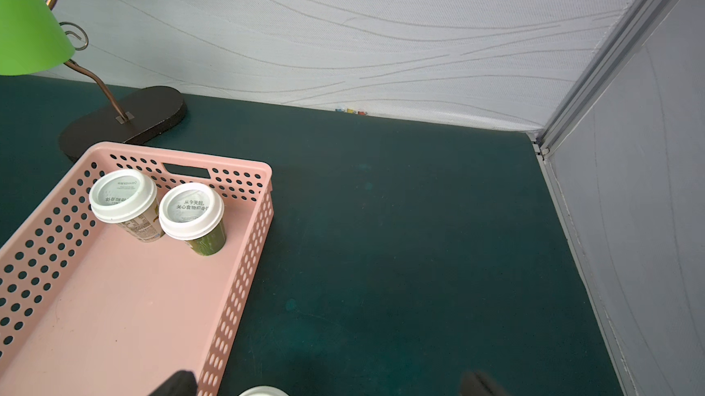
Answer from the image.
<question>Which way does the yogurt cup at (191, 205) travel if it's shoved inward, toward the photo's middle, left or right?</question>
<answer>Right</answer>
<question>If the gripper moved right, as seen from its wrist camera, would that carry it toward the yogurt cup?</question>
<answer>No</answer>
